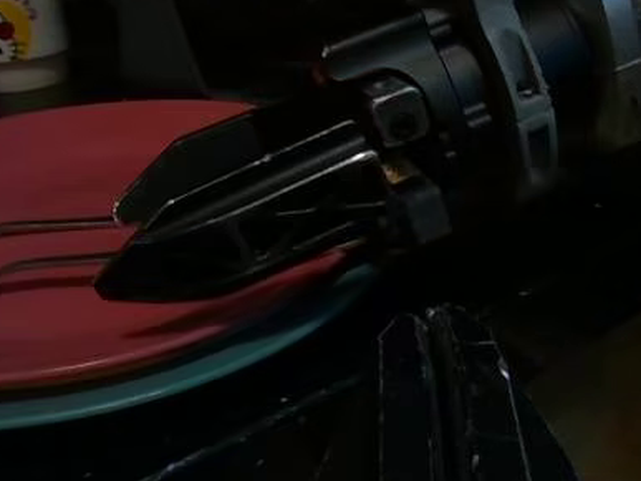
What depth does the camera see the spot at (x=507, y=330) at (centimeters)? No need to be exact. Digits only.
23
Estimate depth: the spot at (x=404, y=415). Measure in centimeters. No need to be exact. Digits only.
8
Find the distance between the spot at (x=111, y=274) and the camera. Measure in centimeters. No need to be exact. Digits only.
16
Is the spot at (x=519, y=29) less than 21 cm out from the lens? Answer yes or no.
yes
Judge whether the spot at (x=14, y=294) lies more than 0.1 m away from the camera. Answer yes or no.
yes
